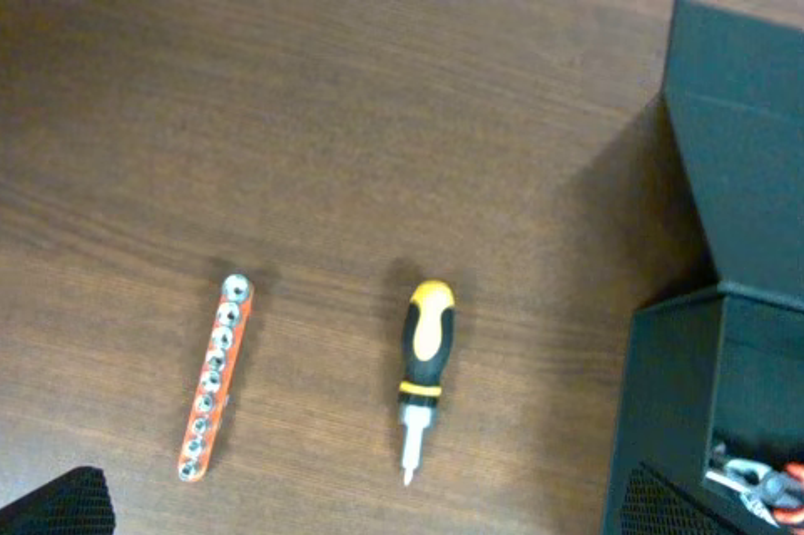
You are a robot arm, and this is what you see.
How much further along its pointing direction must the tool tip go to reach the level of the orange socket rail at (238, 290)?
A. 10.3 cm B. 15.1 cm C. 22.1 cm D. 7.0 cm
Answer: C
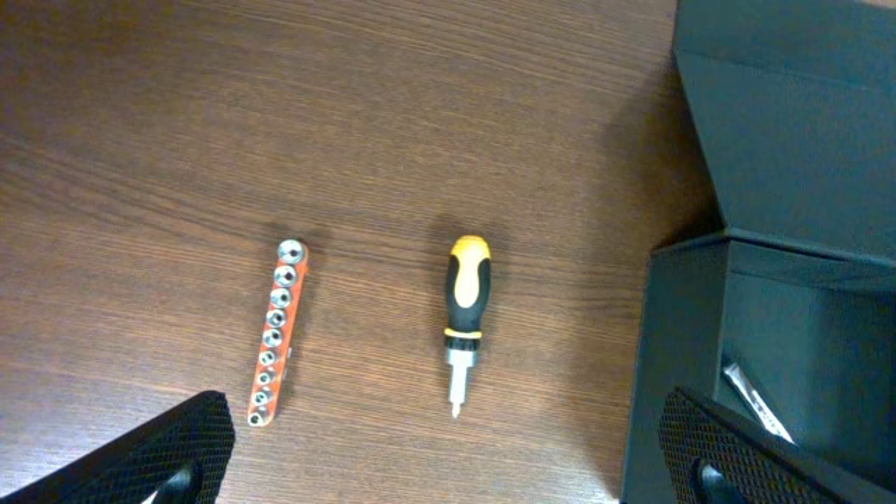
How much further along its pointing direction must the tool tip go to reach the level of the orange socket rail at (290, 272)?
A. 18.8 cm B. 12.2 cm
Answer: A
